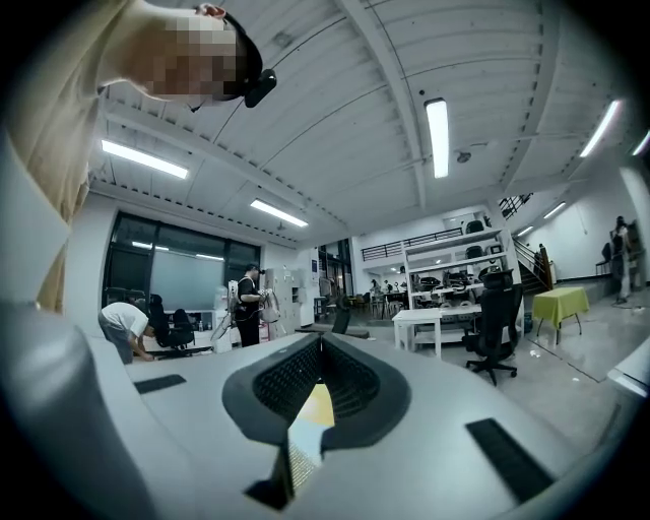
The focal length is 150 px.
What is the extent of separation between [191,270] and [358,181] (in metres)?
4.105

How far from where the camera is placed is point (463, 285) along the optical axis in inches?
77.93

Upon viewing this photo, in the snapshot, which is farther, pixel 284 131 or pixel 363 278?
pixel 363 278

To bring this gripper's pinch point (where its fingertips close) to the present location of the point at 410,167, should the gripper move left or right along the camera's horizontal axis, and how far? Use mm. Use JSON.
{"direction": "right", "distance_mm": 1378}

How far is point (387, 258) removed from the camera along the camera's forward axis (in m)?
5.655

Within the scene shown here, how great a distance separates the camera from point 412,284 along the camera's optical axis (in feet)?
8.791

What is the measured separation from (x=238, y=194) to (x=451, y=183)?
4027 mm

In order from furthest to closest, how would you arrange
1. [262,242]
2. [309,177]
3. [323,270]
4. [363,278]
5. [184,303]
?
[363,278]
[323,270]
[262,242]
[184,303]
[309,177]

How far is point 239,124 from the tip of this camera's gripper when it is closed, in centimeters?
215.3

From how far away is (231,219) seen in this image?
333.8cm

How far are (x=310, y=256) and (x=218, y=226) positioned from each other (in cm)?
303.9

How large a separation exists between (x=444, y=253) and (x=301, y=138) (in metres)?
7.972

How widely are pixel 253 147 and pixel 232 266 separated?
3076 mm

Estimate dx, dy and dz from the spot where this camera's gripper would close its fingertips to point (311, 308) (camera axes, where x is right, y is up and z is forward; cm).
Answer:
(-34.8, -142.8, 429.3)

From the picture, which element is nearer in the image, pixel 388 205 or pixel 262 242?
pixel 388 205

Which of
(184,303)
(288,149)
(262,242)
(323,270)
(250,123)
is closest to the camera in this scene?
(250,123)

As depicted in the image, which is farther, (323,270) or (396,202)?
(323,270)

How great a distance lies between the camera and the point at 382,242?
19.071 ft

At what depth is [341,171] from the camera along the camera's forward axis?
7.092 feet

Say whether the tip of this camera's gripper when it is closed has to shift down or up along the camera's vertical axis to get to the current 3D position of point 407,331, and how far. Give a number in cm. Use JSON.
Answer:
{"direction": "down", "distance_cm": 121.0}

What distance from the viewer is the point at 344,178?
232.5cm

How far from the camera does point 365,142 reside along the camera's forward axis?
5.441 feet

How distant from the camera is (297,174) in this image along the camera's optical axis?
2185mm

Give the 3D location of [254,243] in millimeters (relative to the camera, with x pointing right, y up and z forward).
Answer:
(-1953, 425, 4128)

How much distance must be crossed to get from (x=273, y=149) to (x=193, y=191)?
178.7 cm

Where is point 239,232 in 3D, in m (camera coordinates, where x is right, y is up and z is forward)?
(-2.136, 0.665, 3.589)

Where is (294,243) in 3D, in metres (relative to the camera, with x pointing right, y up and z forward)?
(-0.945, 0.484, 4.883)
